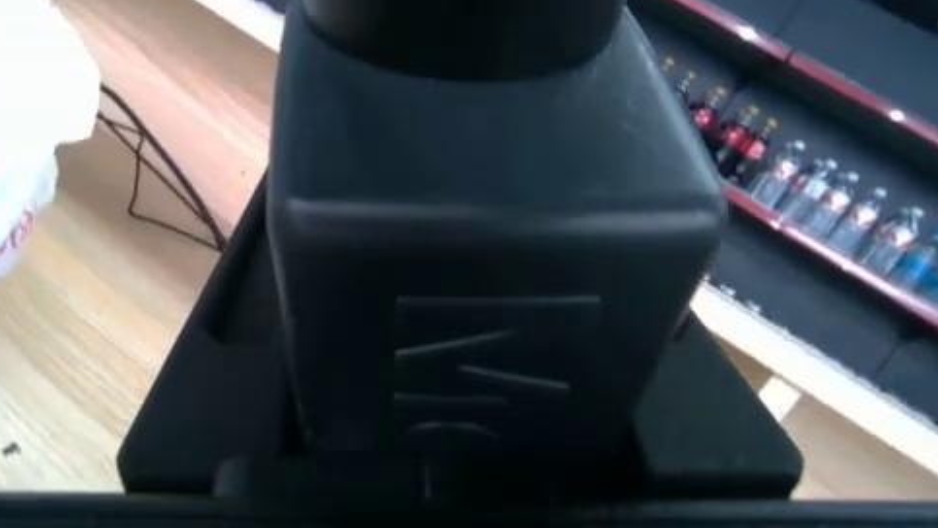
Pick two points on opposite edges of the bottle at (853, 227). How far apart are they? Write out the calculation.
Physical size: about 19.7 cm
Endpoints: (836, 249), (884, 188)
Size in pixels = sqrt((884 - 836)^2 + (249 - 188)^2) = 78 px
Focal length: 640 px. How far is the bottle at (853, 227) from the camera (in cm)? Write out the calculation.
Depth = focal length * physical size / size in pixels = 640 * 19.7 / 78 = 161.6 cm
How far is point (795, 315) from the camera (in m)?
1.669
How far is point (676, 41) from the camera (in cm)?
171.0
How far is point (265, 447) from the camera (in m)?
0.066
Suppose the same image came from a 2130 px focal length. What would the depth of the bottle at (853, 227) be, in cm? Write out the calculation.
Depth = focal length * physical size / size in pixels = 2130 * 19.7 / 78 = 538.0 cm
